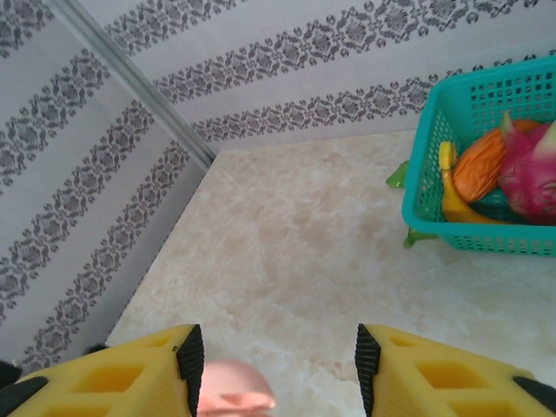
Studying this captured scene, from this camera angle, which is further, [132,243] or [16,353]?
[132,243]

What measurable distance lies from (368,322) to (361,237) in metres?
0.136

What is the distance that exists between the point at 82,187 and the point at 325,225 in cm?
51.1

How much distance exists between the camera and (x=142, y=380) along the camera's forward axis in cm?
6.3

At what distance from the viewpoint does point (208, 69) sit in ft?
2.256

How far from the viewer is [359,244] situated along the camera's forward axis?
52.9 centimetres

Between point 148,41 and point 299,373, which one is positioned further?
point 148,41

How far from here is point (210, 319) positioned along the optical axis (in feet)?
1.945

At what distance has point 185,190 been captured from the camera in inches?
35.94

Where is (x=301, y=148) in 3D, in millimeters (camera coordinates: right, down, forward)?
(50, -140, 751)

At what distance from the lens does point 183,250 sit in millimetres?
748

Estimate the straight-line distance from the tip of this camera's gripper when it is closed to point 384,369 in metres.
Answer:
0.031

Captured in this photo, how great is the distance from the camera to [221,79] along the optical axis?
0.699 meters

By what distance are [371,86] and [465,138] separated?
0.172 metres

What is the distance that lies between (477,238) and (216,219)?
518 mm

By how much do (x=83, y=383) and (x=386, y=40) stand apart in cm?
55.6

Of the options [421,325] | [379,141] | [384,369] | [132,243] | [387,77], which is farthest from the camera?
[132,243]

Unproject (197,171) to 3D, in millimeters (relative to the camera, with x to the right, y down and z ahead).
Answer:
(-222, -112, 942)

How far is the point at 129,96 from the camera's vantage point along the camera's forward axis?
78.3 centimetres

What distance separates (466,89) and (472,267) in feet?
0.822

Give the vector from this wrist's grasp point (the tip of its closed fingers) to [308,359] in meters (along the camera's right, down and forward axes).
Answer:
(0.041, 0.164, 0.368)

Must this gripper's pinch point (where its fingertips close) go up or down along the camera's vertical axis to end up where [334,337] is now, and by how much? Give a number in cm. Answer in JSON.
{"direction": "down", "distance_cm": 13.4}

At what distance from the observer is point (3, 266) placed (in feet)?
1.992

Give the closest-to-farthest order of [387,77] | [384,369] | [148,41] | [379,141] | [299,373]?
1. [384,369]
2. [299,373]
3. [387,77]
4. [379,141]
5. [148,41]

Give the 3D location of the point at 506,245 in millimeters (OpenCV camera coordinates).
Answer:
(256, 37, 380)

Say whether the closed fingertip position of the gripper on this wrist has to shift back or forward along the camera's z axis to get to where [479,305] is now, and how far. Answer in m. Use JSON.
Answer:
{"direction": "forward", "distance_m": 0.303}

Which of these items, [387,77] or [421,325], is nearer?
[421,325]
